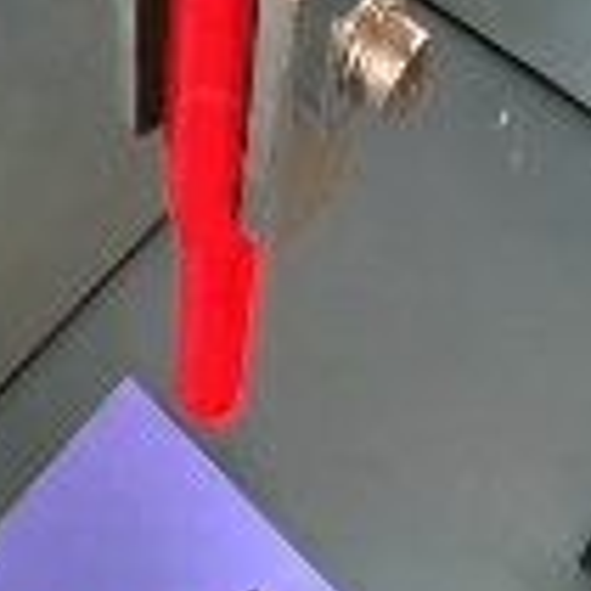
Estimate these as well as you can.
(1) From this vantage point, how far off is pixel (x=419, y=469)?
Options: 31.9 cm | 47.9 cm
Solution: 47.9 cm
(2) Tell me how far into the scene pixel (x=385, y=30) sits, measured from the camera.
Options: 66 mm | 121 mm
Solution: 121 mm
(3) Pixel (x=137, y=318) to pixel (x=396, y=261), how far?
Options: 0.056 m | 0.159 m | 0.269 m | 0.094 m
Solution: 0.159 m
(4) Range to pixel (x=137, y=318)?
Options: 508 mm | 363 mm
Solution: 508 mm
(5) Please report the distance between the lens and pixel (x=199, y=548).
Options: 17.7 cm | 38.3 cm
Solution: 38.3 cm
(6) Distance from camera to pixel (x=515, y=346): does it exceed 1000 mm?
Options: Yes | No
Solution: No
